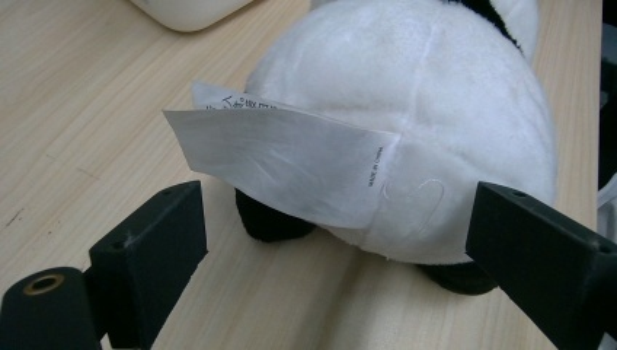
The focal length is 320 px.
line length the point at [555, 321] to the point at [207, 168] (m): 0.10
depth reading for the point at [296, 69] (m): 0.10
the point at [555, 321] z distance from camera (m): 0.07
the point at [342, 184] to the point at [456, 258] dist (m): 0.04
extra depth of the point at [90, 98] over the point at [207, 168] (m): 0.14
